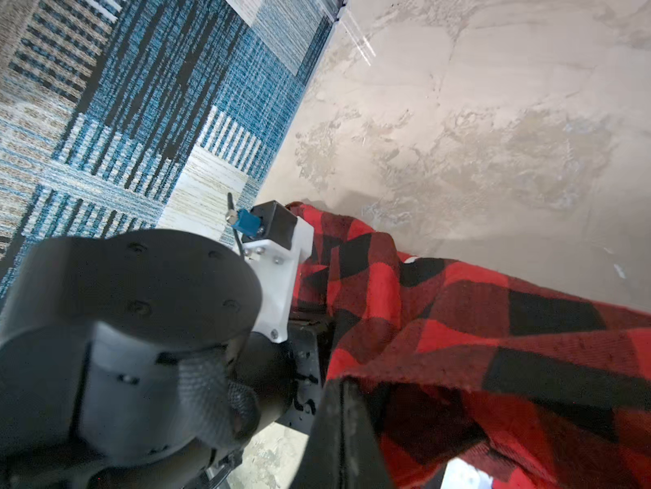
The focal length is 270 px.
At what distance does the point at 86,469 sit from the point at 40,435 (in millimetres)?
19

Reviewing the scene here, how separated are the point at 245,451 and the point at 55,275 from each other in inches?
13.76

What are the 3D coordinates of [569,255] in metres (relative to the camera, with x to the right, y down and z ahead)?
(0.179, 0.007, 0.190)

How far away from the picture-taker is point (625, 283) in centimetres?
16.8

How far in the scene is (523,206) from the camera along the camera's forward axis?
21.7 cm

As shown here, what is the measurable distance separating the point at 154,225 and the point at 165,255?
44.4cm

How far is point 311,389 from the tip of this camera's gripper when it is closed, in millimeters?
91

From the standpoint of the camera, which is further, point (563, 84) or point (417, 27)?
point (417, 27)

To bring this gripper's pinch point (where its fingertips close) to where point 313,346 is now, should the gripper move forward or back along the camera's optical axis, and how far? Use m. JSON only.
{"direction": "forward", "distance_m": 0.085}

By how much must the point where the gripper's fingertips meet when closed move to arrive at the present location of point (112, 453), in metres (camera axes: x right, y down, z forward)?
(-0.074, 0.015, 0.001)

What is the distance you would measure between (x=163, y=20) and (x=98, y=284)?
1.566ft

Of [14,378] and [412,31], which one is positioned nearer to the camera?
[14,378]

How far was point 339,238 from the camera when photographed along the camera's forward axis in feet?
0.989

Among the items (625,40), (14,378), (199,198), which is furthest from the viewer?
(199,198)

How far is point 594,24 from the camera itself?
0.717 ft

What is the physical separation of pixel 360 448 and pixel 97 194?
506mm

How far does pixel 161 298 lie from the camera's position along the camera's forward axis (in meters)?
0.089

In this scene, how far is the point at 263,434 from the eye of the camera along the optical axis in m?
0.333

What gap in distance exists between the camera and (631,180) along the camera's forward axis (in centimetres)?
17.9

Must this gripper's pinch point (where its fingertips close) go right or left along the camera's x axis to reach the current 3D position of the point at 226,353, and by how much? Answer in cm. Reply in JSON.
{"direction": "left", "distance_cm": 3.6}

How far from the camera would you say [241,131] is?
0.522 meters

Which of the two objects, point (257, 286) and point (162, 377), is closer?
point (162, 377)

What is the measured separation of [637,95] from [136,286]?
0.327m

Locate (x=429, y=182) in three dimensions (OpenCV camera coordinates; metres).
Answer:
(0.110, -0.061, 0.280)

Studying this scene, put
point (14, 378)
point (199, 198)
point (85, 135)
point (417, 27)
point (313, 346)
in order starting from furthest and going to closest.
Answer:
point (199, 198), point (85, 135), point (417, 27), point (313, 346), point (14, 378)

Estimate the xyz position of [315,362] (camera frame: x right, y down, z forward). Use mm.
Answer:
(-6, 71, 177)

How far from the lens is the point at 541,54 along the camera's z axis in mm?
240
